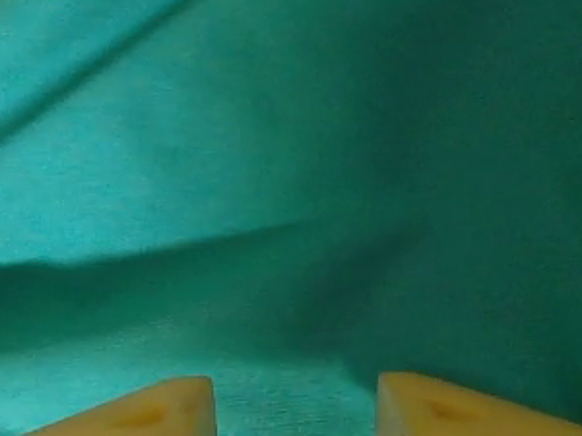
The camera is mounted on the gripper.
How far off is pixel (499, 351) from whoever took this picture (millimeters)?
Around 99mm
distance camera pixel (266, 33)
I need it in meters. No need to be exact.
Around 0.10m
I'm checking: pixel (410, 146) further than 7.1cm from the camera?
Yes
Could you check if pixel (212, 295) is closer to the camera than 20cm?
Yes
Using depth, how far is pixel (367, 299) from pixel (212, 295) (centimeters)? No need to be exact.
Around 2cm
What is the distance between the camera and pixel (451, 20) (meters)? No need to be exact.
Around 0.09m
